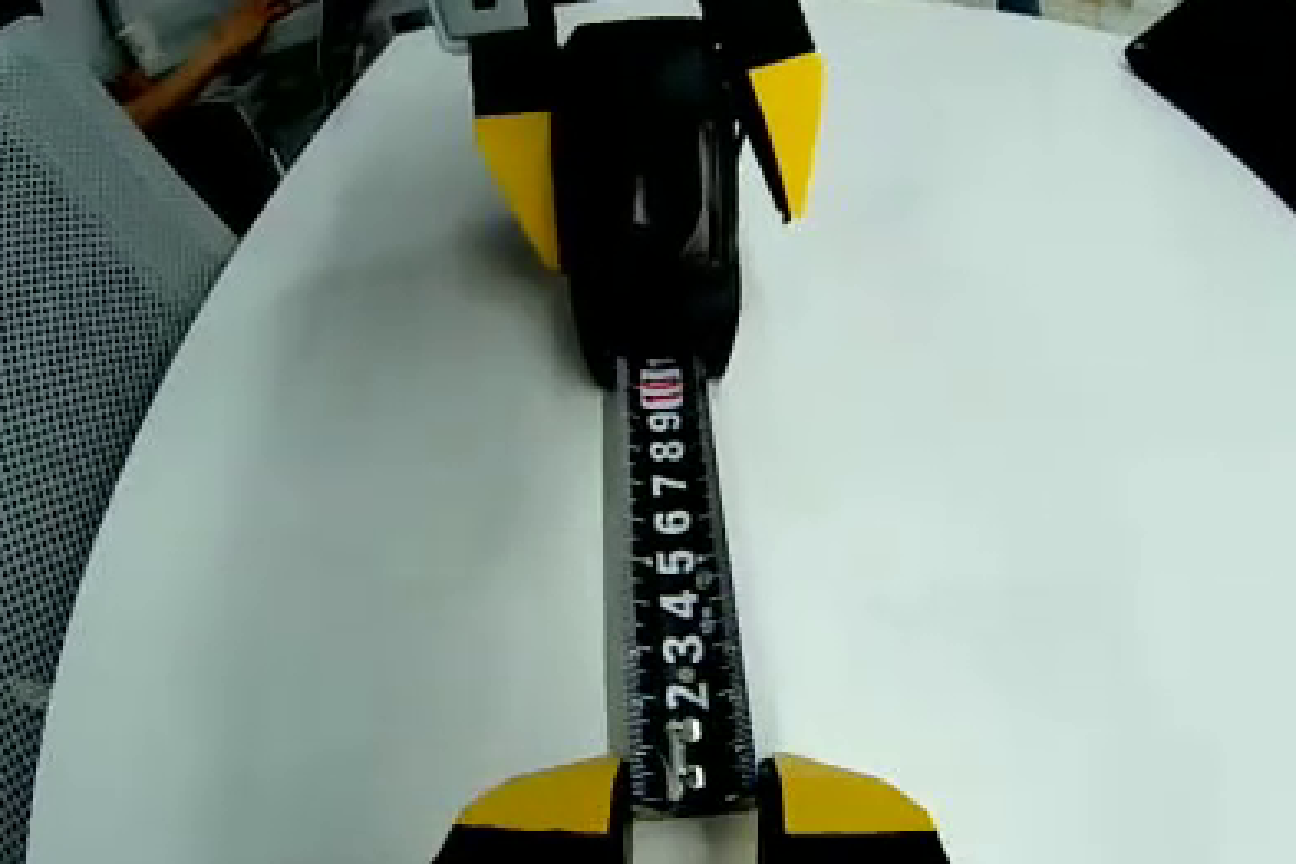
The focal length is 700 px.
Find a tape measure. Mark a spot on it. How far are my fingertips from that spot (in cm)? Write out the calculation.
Where the fingertips would meet: at (720, 734), depth ≈ 12.5 cm
Tape measure: at (684, 674), depth ≈ 13.1 cm
Forward = object depth − fingertip depth = 13.1 − 12.5 = 0.6 cm
Right of the fingertips ≈ -0.7 cm
Down from the fingertips ≈ -1.1 cm
Distance = √(forward² + right² + down²) = √(0.6² + (-0.7)² + (-1.1)²) = 1.4 cm
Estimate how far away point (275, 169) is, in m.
0.86
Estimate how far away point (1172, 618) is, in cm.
14.5
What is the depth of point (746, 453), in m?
0.19
